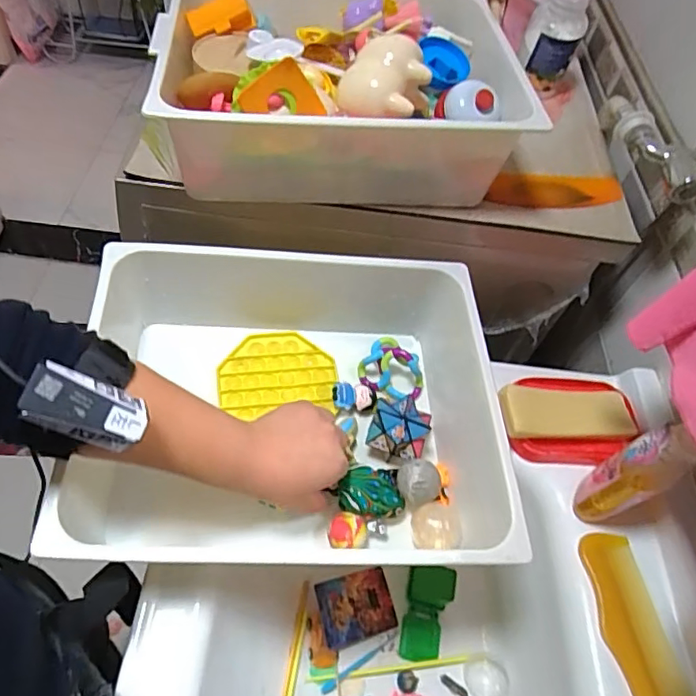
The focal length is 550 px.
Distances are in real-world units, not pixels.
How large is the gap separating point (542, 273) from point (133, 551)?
1.677 ft

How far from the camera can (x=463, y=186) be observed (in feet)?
1.856

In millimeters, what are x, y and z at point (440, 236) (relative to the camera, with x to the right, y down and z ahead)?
(98, -124, 600)

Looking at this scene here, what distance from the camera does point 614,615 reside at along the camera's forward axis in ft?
1.760

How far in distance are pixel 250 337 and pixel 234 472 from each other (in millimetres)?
217

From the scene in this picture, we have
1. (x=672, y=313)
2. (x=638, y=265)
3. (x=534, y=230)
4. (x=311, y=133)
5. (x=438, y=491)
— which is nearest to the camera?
(x=672, y=313)

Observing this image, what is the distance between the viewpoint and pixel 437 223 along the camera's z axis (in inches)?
23.01

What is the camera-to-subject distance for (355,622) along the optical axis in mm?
591

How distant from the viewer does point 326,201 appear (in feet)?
1.847

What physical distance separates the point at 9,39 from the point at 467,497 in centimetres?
272.4

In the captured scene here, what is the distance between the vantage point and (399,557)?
40.7cm

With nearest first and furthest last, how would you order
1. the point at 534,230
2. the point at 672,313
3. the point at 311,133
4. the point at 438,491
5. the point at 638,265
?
the point at 672,313 → the point at 311,133 → the point at 438,491 → the point at 534,230 → the point at 638,265

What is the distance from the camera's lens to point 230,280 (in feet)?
1.832

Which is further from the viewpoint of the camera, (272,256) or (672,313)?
(272,256)

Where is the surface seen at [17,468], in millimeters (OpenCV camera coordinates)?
(-827, 296, 1310)

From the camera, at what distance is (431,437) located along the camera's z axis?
1.886ft

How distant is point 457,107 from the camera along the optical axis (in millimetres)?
559

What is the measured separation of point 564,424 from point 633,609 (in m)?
0.170

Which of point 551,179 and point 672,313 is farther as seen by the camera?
point 551,179

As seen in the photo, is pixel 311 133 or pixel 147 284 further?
pixel 147 284

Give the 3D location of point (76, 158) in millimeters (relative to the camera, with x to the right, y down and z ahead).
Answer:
(-1169, -818, 2206)

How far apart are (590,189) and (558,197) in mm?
35

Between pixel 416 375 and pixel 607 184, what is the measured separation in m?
0.298
